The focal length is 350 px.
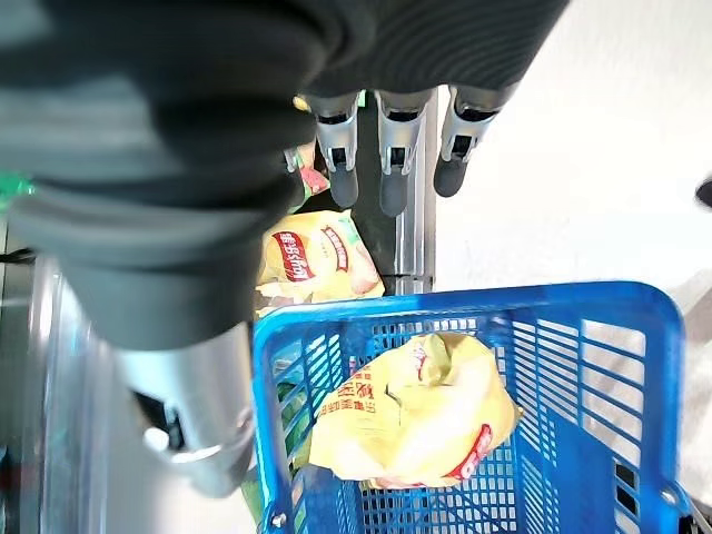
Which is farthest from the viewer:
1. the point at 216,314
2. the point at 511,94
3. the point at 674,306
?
the point at 674,306

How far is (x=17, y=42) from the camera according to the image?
0.04 metres

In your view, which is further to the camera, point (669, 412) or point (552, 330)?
point (552, 330)

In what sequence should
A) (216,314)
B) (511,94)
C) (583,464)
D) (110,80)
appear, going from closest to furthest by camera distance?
(110,80) < (216,314) < (511,94) < (583,464)

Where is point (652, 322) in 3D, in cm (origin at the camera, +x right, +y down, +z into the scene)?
(22.0, 2.7, 24.6)

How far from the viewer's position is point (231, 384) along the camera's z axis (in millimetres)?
70

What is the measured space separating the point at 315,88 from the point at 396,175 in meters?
0.10

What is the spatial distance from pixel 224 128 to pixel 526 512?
0.63 metres

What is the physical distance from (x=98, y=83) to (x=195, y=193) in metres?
0.02

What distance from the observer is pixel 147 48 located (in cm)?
3.9

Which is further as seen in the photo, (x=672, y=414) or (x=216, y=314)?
(x=672, y=414)

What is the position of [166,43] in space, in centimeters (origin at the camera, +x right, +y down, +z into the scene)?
(-1.9, -2.7, 3.9)

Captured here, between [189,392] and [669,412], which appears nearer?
[189,392]

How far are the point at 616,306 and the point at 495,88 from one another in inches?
10.21

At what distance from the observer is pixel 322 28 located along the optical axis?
0.176ft

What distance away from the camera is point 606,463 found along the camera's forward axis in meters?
0.31

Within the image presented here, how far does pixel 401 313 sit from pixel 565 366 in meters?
0.21

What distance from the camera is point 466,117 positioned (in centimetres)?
13.0

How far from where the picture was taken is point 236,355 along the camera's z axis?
0.07 metres

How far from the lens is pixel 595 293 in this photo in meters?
0.25

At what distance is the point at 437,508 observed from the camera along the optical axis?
20.89 inches

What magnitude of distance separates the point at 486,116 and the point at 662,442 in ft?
0.89

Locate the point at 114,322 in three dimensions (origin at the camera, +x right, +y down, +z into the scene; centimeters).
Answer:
(-3.8, 0.6, 5.9)
